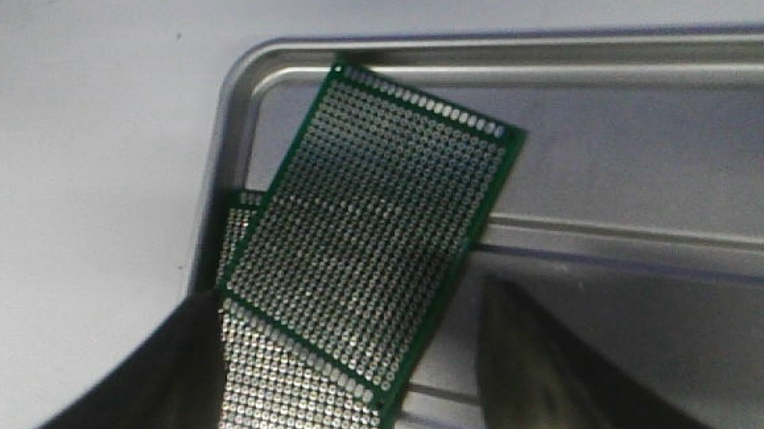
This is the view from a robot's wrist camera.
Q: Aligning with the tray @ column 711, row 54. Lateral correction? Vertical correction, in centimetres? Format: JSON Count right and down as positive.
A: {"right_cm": 8.8, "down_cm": -3.8}
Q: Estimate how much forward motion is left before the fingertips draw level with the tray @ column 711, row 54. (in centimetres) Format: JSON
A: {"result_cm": 6.2}
